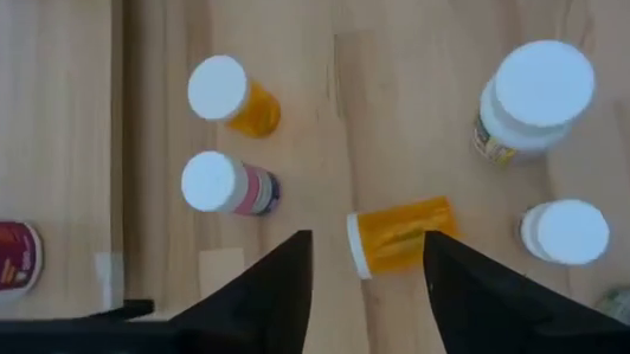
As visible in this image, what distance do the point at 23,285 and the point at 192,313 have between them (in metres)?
0.318

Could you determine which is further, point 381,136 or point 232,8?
point 232,8

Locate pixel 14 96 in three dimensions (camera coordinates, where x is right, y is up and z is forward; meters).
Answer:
(-0.263, 0.071, 0.353)

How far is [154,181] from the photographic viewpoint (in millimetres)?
351

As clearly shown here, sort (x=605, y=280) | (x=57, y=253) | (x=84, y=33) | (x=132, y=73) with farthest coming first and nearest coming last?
1. (x=132, y=73)
2. (x=84, y=33)
3. (x=57, y=253)
4. (x=605, y=280)

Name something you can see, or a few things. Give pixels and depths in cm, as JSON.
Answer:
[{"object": "orange bottle", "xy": [399, 235], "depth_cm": 24.7}]

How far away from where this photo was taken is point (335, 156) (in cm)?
30.6

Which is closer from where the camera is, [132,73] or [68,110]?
[68,110]

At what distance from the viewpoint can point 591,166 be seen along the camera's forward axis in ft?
0.825

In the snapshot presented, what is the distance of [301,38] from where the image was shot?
332mm

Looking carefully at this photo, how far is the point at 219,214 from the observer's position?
12.86 inches

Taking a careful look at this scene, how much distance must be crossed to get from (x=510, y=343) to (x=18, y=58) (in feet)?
1.452

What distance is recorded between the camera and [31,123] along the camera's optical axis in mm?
342

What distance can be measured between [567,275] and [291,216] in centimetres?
20.2

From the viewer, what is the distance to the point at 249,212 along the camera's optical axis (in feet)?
0.933

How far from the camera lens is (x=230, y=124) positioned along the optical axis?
0.279m

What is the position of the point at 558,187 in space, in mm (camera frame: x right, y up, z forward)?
(170, -7, 256)

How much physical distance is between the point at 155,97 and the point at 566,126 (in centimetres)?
33.1
